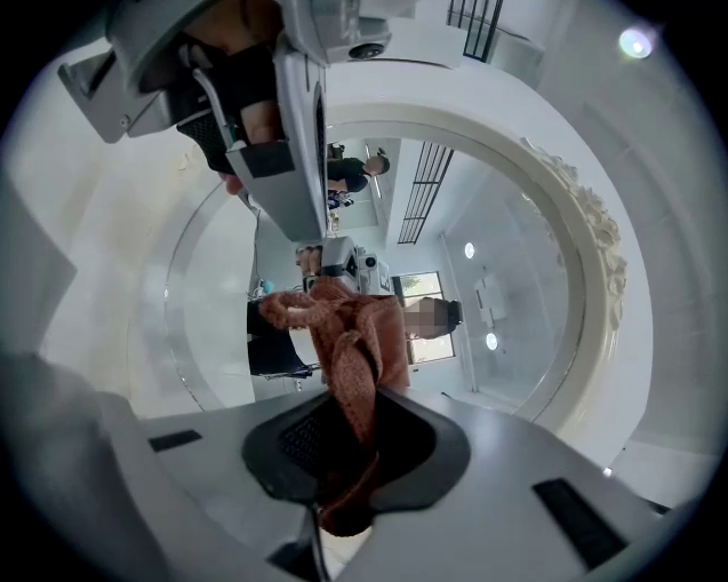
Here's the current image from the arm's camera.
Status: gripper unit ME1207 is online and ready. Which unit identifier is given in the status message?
ME1207
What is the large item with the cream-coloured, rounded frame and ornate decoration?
It is a mirror.
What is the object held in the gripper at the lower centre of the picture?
A reddish-brown cloth
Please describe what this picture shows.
A fisheye view shows a gripper holding a reddish-brown fabric item in front of a framed mirror that reflects a bright room and people.
Is the reddish cloth at [354, 342] less than 20 centimeters from the camera? Return a boolean.
true
Find the distance between point [407, 409] and the reddish cloth at [354, 342]. In cm, please.
4.3 centimeters
how far away is point [215, 194] from the camera in this shot
In cm, please.
20.3 centimeters
